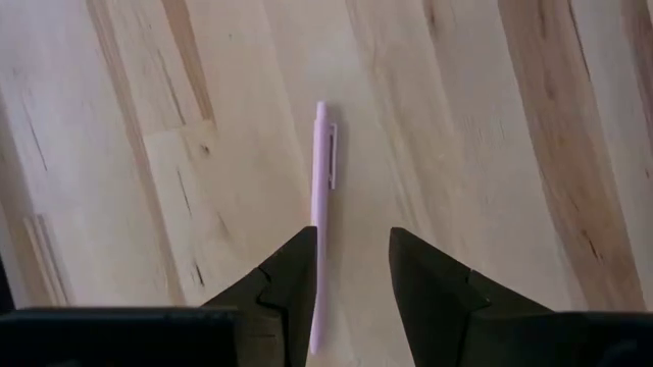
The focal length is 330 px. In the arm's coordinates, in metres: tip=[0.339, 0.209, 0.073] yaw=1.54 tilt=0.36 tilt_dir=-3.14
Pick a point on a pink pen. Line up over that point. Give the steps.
Pink pen: pixel (321, 213)
Where the gripper would land: (348, 221)
Error right in the picture: about -0.015 m
Error up in the picture: about 0.005 m
Picture right, in the arm's axes = (cos(yaw), sin(yaw)) = (cos(1.54), sin(1.54)) = (0.031, 1.000)
Picture up, in the arm's axes = (-sin(yaw), cos(yaw)) = (-1.000, 0.031)
Move = error right * picture right + error up * picture up = -0.015 * (0.031, 1.000) + 0.005 * (-1.000, 0.031) = (-0.005, -0.015) m
Target = tip + move = (0.339, 0.209) + (-0.005, -0.015) = (0.334, 0.194) m
Distance to move = sqrt((-0.005)^2 + (-0.015)^2) = 0.016 m
Lined up before the move (within 0.02 m)? 0.016 < 0.02, so yes
